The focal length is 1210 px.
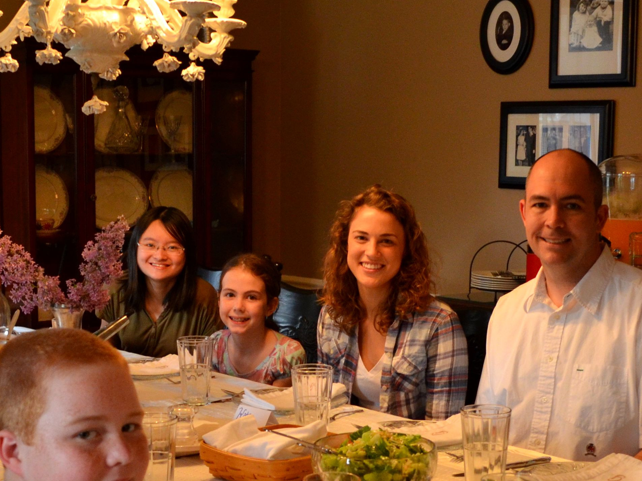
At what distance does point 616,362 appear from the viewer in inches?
111

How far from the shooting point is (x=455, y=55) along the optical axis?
5605 millimetres

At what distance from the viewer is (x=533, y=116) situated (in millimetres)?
5276

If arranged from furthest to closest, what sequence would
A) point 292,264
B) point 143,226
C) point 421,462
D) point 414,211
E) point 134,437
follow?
point 292,264, point 414,211, point 143,226, point 421,462, point 134,437

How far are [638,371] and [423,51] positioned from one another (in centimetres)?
319

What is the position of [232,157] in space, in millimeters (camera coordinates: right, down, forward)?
(-446, -412, 6074)

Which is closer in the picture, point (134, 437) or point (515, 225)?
point (134, 437)

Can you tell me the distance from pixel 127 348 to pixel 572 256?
175cm

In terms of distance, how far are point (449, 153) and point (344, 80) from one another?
32.0 inches

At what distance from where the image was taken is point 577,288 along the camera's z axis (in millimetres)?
2888

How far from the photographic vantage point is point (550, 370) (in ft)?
9.59

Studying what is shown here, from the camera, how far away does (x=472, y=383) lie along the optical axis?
3560 millimetres

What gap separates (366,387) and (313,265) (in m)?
3.17

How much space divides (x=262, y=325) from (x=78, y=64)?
2081 millimetres

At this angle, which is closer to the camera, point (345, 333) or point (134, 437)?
point (134, 437)

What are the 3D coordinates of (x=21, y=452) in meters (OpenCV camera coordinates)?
(-0.35, 0.25, 1.40)

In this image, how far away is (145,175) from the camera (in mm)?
5814

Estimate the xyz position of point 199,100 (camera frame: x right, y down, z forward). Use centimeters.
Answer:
(-59, -67, 587)

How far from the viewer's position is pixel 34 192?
5.50 m

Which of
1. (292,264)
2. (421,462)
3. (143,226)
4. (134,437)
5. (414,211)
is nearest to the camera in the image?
(134,437)

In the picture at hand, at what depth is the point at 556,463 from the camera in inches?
89.6

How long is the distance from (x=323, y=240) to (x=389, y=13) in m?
1.17

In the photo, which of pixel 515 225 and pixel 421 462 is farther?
pixel 515 225
